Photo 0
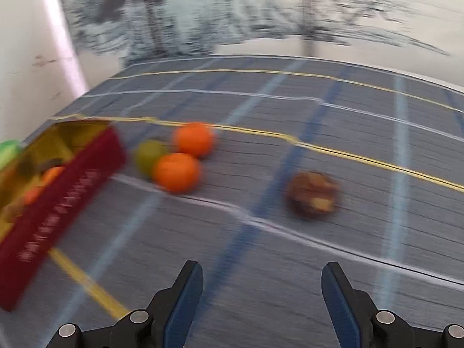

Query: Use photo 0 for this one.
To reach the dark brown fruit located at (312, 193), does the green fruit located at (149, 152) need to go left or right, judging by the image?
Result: right
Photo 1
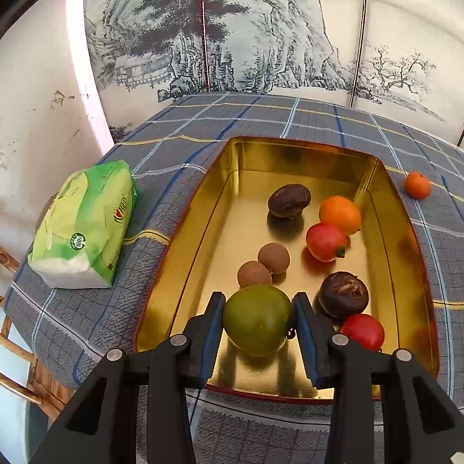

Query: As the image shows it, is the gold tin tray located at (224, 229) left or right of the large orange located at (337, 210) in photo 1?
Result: left
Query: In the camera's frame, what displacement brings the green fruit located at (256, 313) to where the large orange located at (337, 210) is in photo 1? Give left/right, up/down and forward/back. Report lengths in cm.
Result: right 6.9, up 6.1 and forward 8.1
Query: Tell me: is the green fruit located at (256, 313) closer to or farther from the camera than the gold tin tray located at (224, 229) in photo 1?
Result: closer
